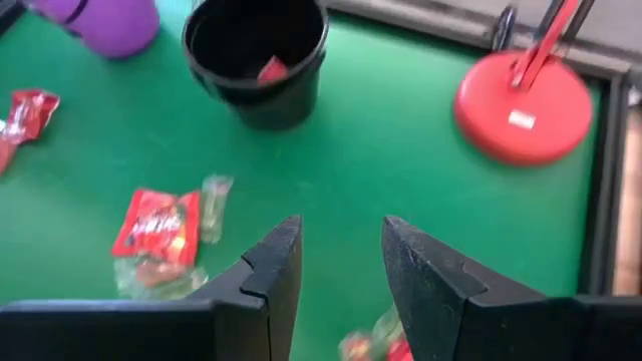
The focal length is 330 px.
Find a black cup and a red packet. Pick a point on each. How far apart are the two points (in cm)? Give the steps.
Black cup: pixel (242, 31), depth ≈ 39.4 cm
Red packet: pixel (158, 231), depth ≈ 35.2 cm
Difference in the image plane ≈ 24.8 cm
Depth difference = 39.4 - 35.2 = 4.2 cm
Distance = sqrt(difference in the image plane^2 + depth difference^2) = sqrt(24.8^2 + 4.2^2) = 25.2 cm
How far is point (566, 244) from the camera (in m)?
0.337
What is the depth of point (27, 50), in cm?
49.4
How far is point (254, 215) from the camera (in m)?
0.371
